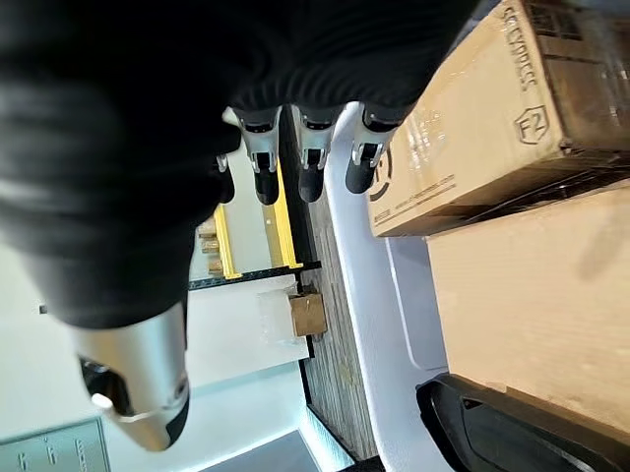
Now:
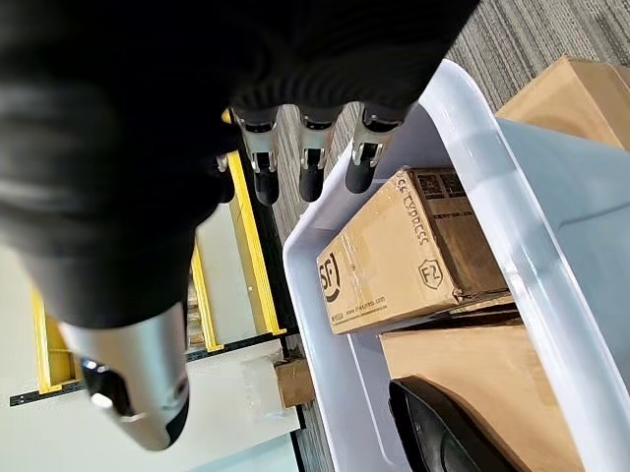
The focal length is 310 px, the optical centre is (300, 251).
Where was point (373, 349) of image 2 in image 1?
[415, 259]
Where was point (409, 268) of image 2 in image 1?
[499, 126]
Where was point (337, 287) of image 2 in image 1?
[387, 180]
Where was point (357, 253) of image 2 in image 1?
[425, 128]
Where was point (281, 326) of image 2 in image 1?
[297, 261]
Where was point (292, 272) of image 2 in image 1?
[334, 171]
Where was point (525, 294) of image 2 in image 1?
out of view
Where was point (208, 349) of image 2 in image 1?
[226, 276]
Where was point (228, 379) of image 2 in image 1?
[243, 307]
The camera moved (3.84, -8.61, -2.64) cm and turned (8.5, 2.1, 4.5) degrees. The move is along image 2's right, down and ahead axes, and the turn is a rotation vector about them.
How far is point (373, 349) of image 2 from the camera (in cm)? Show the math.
In image 1: (415, 259)
Lens distortion: small
Corrected for the turn = (415, 259) rotated by (-8.5, -2.1, -4.5) degrees = (406, 296)
Shift in y = 296 - 349 = -53 px
Pixels from centre = 296 - 251 = 45 px
Depth = (focal length * move down - pixels from centre * move ahead) / shift = (310 * (-8.61) - 45 * (-2.64)) / (-53) = (-2669.1 - (-118.8)) / (-53) = -2550.3 / (-53) = 48.1 cm
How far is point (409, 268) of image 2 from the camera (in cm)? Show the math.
In image 1: (499, 126)
Lens distortion: small
Corrected for the turn = (499, 126) rotated by (-8.5, -2.1, -4.5) degrees = (466, 165)
Shift in y = 165 - 268 = -103 px
Pixels from centre = 165 - 251 = -86 px
Depth = (focal length * move down - pixels from centre * move ahead) / shift = (310 * (-8.61) - (-86) * (-2.64)) / (-103) = (-2669.1 - 227.04) / (-103) = -2896.14 / (-103) = 28.1 cm
